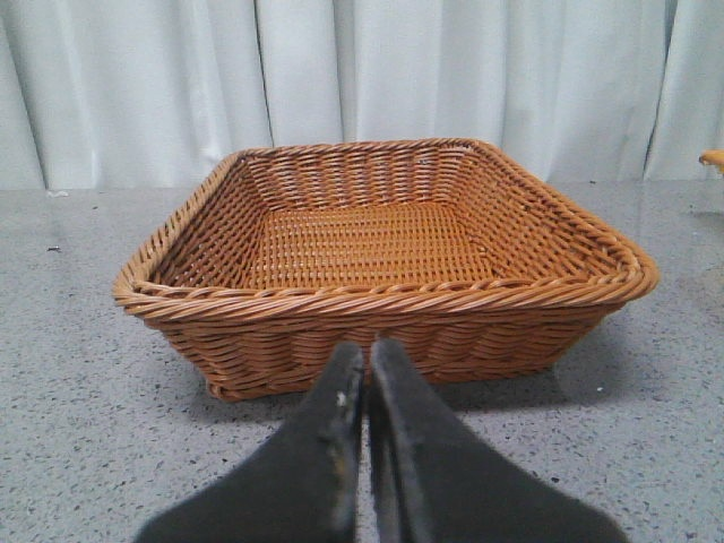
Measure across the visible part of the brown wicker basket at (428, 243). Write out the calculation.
Physical size ≈ 23.7 cm
Opposite edges: (115, 285), (631, 242)
Apparent size = √((631 - 115)² + (285 - 242)²) = 518 px
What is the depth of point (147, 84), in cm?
62.7
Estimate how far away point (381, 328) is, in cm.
23.9
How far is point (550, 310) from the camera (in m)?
0.233
